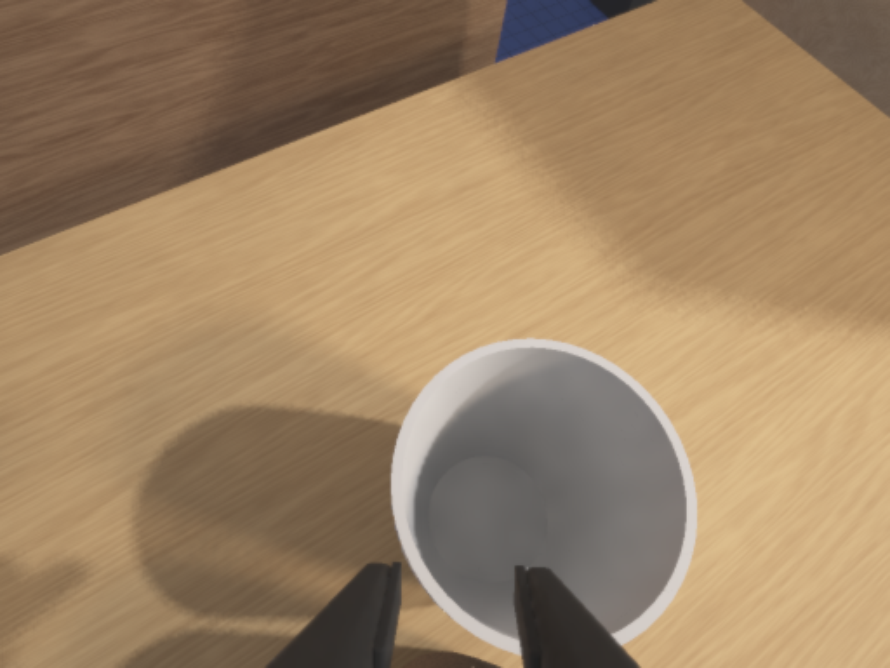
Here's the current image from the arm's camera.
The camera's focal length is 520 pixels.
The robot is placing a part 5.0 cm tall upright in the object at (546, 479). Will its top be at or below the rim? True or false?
True
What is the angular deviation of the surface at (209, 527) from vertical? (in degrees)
90
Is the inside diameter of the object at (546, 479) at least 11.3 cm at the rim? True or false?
False
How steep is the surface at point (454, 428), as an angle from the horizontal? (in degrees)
80
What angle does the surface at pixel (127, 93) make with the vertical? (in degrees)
0
